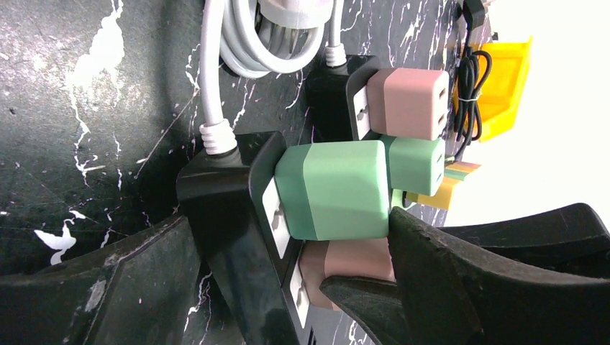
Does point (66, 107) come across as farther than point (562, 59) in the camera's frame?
No

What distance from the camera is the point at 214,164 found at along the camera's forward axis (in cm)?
12.0

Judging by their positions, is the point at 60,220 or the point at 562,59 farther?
the point at 562,59

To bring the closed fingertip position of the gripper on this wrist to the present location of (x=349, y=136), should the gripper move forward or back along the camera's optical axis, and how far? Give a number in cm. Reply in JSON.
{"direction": "forward", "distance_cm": 6.1}

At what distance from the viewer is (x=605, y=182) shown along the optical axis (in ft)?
1.93

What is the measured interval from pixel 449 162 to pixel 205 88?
1.270ft

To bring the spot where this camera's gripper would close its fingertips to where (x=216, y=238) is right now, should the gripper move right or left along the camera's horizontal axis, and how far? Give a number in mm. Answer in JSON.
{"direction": "left", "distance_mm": 31}

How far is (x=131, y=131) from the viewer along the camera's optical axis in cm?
12.5

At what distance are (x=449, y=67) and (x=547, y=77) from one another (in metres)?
0.36

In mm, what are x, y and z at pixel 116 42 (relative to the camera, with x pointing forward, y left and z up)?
(114, 67, 49)

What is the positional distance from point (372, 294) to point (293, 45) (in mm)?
121

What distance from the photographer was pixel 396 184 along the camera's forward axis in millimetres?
240

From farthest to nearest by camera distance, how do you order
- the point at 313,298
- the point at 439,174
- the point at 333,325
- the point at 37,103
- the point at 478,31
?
1. the point at 478,31
2. the point at 333,325
3. the point at 439,174
4. the point at 313,298
5. the point at 37,103

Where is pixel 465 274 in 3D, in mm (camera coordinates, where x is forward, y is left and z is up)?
(81, -43, -26)

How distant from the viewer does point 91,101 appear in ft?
0.36

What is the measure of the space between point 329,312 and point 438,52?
346mm

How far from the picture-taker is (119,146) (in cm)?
12.2

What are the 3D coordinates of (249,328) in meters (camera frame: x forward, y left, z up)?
(0.151, 0.025, -0.075)

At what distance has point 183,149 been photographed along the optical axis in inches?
5.71

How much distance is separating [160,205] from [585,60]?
84.3 cm

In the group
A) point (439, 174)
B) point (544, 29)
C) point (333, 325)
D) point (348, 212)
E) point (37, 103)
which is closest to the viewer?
point (37, 103)

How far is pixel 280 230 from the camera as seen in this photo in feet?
0.44

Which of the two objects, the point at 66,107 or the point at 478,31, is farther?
the point at 478,31

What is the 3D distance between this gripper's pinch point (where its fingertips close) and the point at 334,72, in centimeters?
10.1

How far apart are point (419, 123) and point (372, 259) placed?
0.10 m

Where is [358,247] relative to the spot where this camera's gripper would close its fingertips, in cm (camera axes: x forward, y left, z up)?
(0.1, -3.1, -1.7)

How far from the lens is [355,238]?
0.14 m
